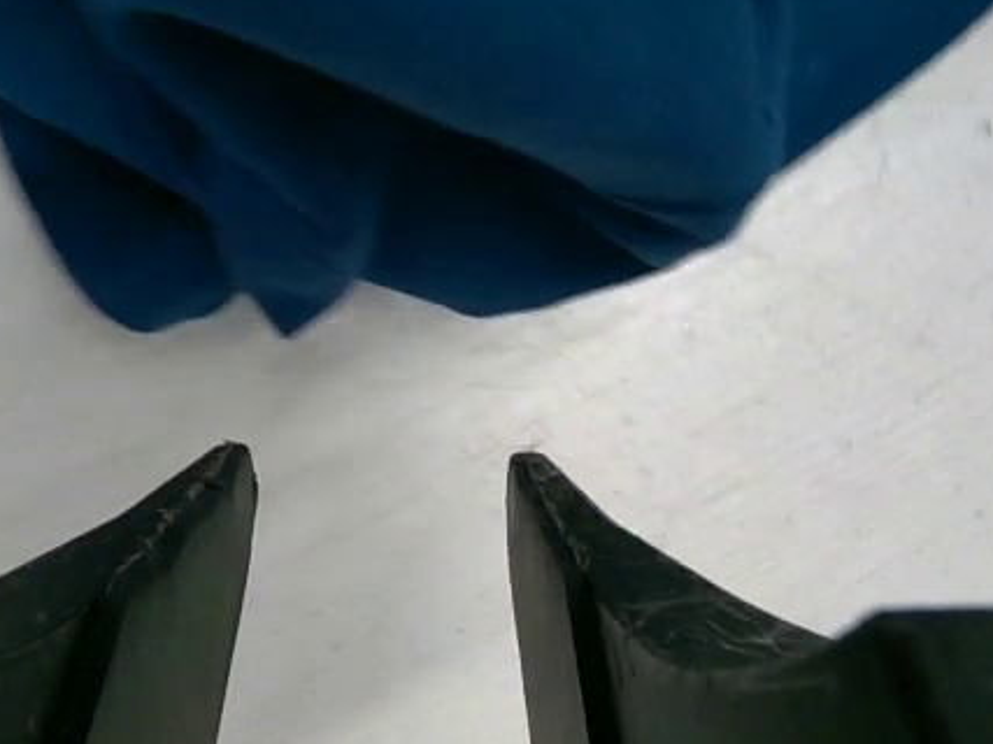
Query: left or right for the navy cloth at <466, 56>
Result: Right
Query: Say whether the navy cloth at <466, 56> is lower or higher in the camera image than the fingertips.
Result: Higher
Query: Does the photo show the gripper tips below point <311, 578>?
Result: No
